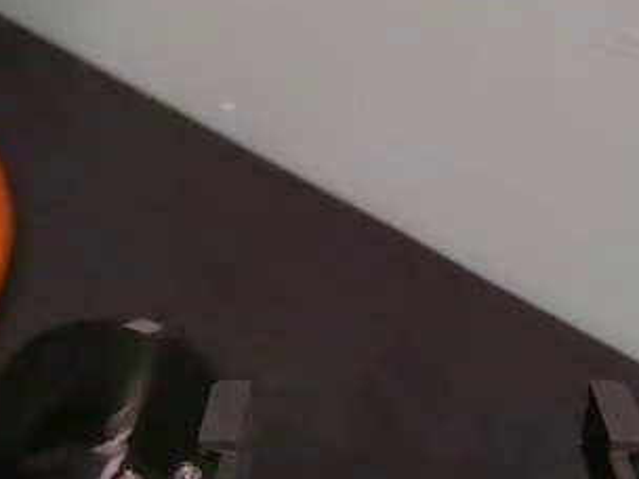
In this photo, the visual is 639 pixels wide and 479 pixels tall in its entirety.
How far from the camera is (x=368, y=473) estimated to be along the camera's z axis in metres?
0.327

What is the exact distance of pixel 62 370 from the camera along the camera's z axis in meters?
0.270

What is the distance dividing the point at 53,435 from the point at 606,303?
29.1 cm

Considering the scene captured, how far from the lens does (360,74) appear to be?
1.490 feet

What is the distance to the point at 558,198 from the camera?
0.432 meters

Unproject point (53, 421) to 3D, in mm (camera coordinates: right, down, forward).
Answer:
(-85, 58, 282)

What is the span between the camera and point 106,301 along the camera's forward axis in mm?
363

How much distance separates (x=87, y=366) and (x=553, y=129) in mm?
259

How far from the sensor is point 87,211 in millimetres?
408

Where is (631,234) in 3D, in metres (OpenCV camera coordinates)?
(0.163, -0.003, 0.422)

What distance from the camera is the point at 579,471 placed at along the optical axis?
1.179ft

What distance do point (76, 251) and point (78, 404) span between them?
114 mm

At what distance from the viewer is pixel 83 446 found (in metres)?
0.295

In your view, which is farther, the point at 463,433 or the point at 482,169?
the point at 482,169

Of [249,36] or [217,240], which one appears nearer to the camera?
[217,240]

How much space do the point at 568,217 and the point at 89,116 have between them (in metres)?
0.272

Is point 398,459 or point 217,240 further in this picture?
point 217,240

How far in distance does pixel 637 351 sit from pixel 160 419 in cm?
27.7

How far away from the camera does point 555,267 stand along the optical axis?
0.449 meters

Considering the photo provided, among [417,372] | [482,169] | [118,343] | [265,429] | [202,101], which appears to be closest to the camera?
[118,343]

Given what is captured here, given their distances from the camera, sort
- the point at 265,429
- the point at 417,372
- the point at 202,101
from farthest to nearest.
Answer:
1. the point at 202,101
2. the point at 417,372
3. the point at 265,429

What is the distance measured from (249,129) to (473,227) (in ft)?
0.484

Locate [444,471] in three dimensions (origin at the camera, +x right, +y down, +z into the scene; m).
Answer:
(0.051, 0.093, 0.339)
